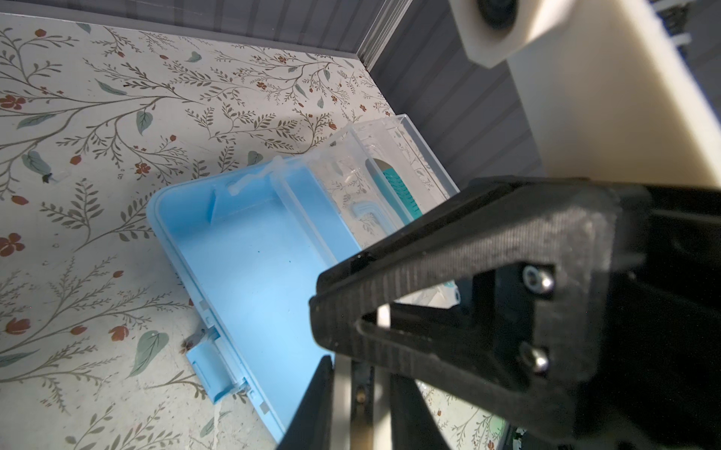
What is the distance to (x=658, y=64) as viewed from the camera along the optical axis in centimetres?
6.1

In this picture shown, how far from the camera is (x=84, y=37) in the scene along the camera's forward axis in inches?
11.33

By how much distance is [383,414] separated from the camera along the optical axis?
3.21 inches

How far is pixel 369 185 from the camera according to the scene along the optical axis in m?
0.274

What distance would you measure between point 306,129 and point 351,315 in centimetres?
39.5

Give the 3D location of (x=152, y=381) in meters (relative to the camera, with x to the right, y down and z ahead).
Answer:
(-0.168, 0.117, 0.203)

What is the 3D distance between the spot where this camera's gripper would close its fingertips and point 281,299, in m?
0.209

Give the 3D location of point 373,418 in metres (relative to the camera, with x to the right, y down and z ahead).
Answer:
(0.004, 0.058, 0.081)

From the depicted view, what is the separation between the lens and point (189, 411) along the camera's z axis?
20.7 centimetres

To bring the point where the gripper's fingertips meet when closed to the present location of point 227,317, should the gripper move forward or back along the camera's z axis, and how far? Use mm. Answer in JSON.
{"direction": "forward", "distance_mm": 153}

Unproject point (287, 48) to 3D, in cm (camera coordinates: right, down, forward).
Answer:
(-14.3, -32.1, 49.0)

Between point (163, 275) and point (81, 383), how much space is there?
85 mm

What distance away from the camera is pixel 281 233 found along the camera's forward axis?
31.6 cm

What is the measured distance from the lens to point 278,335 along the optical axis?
0.869ft

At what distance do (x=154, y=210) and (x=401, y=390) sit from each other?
0.213 metres

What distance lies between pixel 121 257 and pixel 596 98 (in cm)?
32.6

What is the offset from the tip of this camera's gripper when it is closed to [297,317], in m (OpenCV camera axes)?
(-0.070, 0.046, 0.190)

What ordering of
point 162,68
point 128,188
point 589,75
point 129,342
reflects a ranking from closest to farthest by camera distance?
point 589,75, point 129,342, point 128,188, point 162,68

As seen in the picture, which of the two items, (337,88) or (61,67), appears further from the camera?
(337,88)

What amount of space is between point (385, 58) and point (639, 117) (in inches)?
27.21

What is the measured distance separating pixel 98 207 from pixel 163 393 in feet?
0.545

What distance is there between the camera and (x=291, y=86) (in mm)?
445

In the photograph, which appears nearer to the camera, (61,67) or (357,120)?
(61,67)

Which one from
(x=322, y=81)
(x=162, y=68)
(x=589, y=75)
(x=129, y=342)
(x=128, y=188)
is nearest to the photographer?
(x=589, y=75)

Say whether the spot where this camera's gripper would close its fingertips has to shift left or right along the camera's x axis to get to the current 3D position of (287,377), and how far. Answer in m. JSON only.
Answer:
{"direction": "left", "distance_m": 0.073}

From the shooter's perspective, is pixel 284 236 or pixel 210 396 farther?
pixel 284 236

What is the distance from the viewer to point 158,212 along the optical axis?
0.628ft
